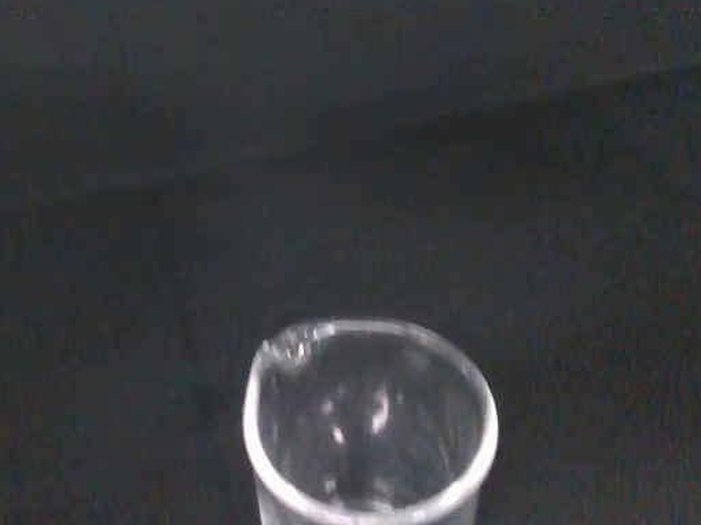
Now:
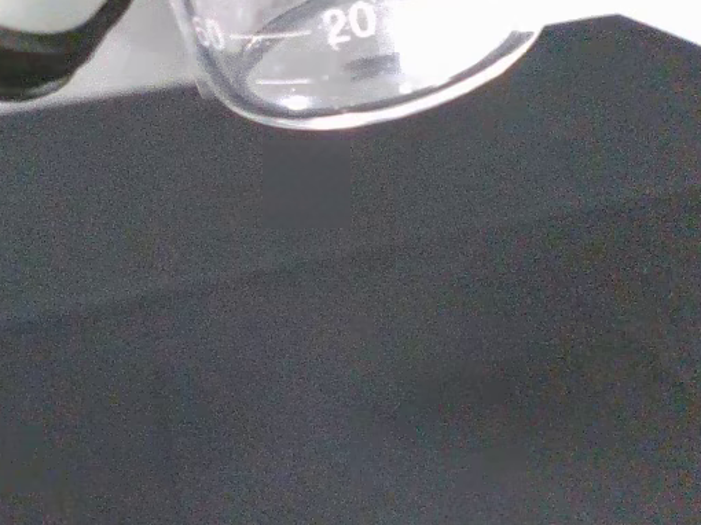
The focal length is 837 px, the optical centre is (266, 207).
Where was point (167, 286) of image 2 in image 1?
[172, 163]
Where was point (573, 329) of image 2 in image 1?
[667, 221]
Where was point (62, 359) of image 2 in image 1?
[55, 259]
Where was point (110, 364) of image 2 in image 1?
[115, 267]
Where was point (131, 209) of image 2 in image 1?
[118, 60]
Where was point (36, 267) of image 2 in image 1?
[10, 136]
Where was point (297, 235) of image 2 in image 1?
[323, 97]
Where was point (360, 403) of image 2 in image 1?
[422, 320]
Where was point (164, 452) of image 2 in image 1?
[192, 384]
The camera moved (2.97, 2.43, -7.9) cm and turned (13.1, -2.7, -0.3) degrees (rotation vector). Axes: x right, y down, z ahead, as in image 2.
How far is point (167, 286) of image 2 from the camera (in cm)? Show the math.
Match in image 1: (172, 163)
Lens distortion: small
With the camera's turn undone = (172, 163) rotated by (-13.1, 2.7, 0.3) degrees = (211, 355)
Shift in y = 355 − 286 = 69 px
Pixels from centre = 355 − 207 = 148 px
Depth = (focal length × move down − pixels from centre × move ahead) / shift = (837 × 2.43 − 148 × (-7.9)) / 69 = (2033.91 − (-1169.2)) / 69 = 3203.11 / 69 = 46.4 cm
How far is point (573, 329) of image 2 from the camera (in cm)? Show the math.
Match in image 1: (667, 221)
Lens distortion: small
With the camera's turn undone = (667, 221) rotated by (-13.1, 2.7, 0.3) degrees = (730, 422)
Shift in x = 730 − 573 = 157 px
Pixels from centre = 730 − 266 = 464 px
Depth = (focal length × move right − pixels from centre × move ahead) / shift = (837 × 2.97 − 464 × (-7.9)) / 157 = (2485.89 − (-3665.6)) / 157 = 6151.49 / 157 = 39.2 cm
